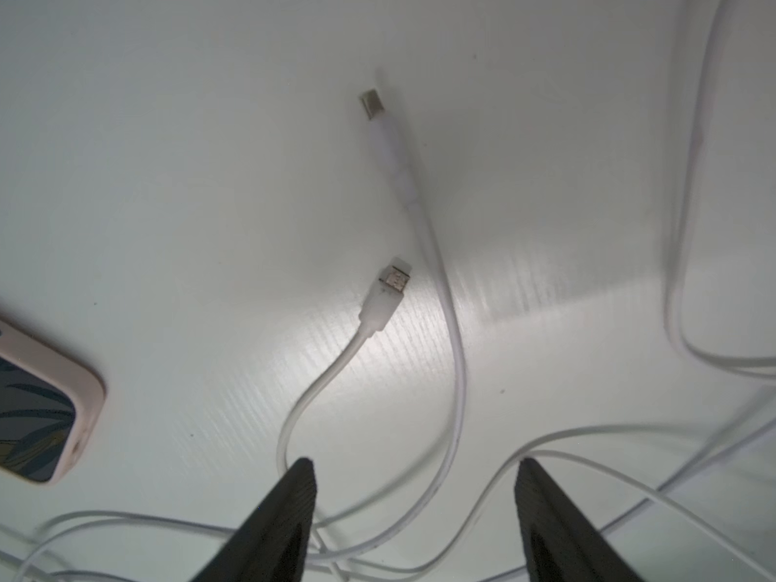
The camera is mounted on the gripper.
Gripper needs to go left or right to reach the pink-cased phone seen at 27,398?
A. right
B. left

B

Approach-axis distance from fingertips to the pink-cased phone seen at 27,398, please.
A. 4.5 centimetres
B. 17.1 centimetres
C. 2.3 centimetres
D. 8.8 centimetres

A

